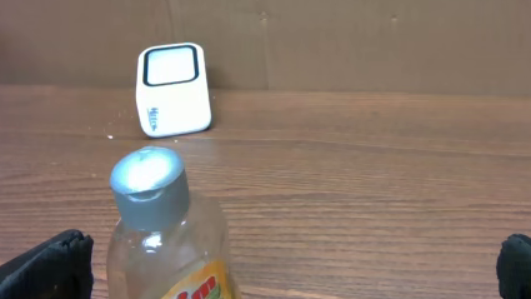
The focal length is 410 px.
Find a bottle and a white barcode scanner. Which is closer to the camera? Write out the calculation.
Bottle: at (174, 293), depth ≈ 17.8 cm
White barcode scanner: at (174, 106), depth ≈ 51.1 cm
Depths: 17.8 < 51.1
Closer: bottle
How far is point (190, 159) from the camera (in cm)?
47.7
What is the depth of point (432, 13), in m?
0.563
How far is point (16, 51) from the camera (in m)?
0.715
